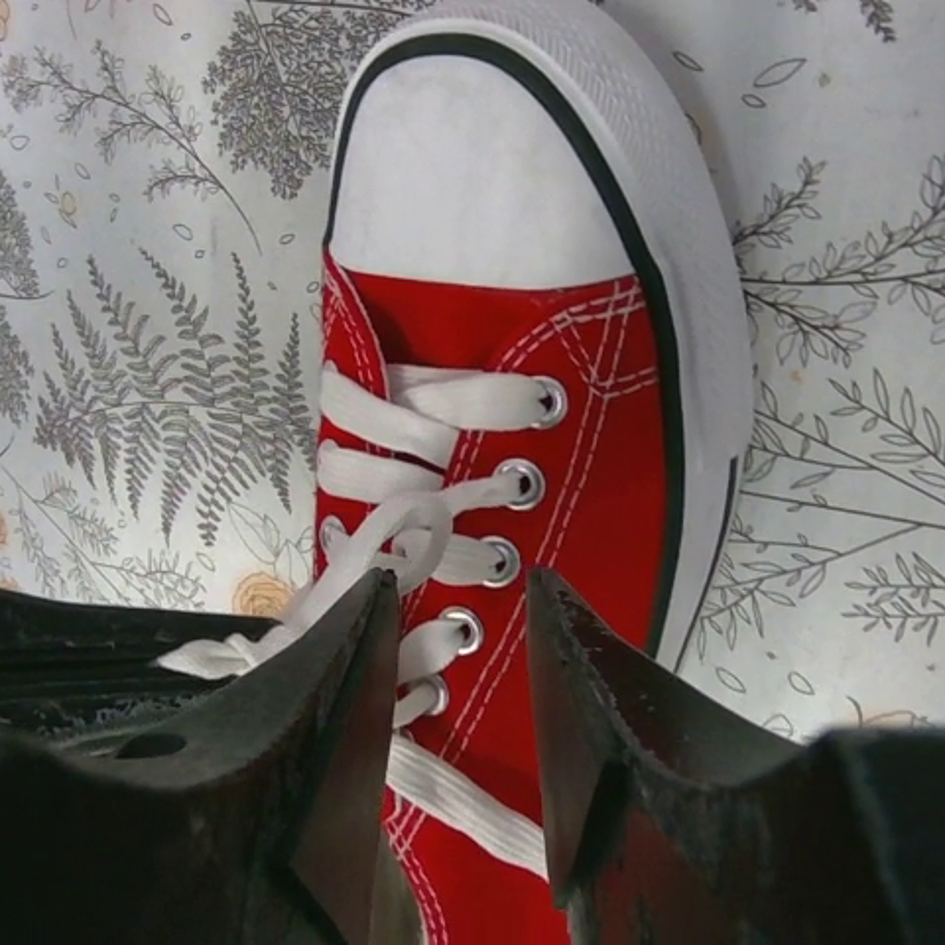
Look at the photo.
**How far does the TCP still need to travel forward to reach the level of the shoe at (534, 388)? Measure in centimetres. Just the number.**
3.0

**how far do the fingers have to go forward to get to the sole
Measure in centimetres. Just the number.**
6.5

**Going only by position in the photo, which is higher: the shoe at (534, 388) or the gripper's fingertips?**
the shoe at (534, 388)

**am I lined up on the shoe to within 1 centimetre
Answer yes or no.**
no

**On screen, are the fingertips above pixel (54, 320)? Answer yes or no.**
no

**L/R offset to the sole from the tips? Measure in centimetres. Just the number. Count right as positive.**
1.5

